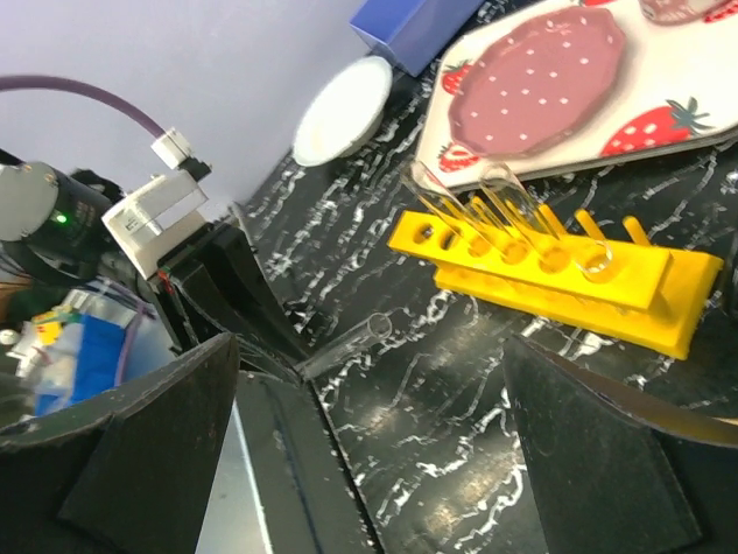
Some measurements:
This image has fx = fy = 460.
1. What's the range from the camera to point column 189, row 230 in mm? No need to be exact. Just the number.
314
2. Let me know the depth of point column 703, row 40. Answer in mm. No need to be exact. Just the number.
402
3. Checking: how far is point column 21, row 538 from point column 292, row 194 in mm? No need to be exact. Just the number.
764
